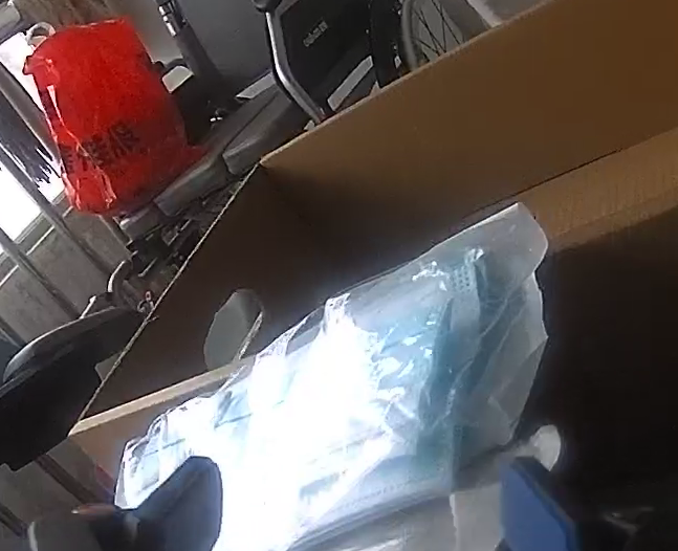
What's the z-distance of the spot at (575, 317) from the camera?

23.9 cm.

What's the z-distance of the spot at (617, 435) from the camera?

25.8 cm.

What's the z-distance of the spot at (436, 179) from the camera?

54.6 cm.

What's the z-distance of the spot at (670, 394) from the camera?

24.4 cm.

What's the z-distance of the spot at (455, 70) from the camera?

49.3 cm.

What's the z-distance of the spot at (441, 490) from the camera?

17.7 cm.

